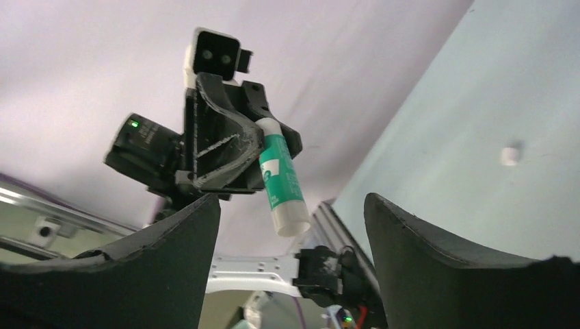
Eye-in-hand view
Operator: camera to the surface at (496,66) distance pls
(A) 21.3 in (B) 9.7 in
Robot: (A) 21.3 in
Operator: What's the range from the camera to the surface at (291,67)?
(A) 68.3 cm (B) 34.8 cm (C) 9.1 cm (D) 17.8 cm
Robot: (A) 68.3 cm
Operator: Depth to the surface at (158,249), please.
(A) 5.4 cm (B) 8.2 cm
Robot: (B) 8.2 cm
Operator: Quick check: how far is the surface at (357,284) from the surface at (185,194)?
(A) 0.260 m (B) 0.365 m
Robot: (B) 0.365 m
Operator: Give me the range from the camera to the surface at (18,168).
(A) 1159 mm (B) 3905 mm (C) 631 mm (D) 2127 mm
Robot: (C) 631 mm
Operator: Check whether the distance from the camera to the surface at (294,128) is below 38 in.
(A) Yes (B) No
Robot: (A) Yes
